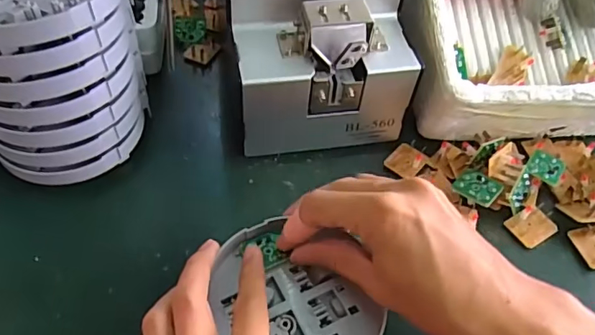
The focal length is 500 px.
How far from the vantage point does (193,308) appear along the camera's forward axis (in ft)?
0.840

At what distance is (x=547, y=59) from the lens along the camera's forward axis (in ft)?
1.380

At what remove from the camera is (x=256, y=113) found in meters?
0.339

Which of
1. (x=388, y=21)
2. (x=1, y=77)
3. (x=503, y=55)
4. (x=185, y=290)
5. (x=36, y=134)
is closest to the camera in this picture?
(x=185, y=290)

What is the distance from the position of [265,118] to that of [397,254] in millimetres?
144

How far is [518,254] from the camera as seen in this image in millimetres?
343

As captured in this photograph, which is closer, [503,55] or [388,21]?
[388,21]

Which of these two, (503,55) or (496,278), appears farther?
(503,55)

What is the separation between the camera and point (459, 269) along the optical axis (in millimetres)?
241

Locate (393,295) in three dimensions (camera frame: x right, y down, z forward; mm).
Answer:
(50, 66, 260)

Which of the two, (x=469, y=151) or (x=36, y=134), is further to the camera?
(x=469, y=151)

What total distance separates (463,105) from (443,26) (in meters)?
0.061

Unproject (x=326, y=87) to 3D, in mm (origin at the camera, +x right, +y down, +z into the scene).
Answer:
(19, -54, 336)

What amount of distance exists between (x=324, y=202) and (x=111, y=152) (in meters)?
0.164

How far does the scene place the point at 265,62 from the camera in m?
0.328

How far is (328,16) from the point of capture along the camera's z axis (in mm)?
321

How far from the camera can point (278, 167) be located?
1.236 ft

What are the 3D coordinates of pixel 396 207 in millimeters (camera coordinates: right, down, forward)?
(49, 20, 248)

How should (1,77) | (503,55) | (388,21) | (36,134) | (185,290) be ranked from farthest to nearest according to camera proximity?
(503,55)
(388,21)
(36,134)
(1,77)
(185,290)

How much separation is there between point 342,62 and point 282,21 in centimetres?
5.6

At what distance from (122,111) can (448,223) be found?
220 mm

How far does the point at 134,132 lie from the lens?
0.360 meters

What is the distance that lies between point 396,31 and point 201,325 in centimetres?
23.8
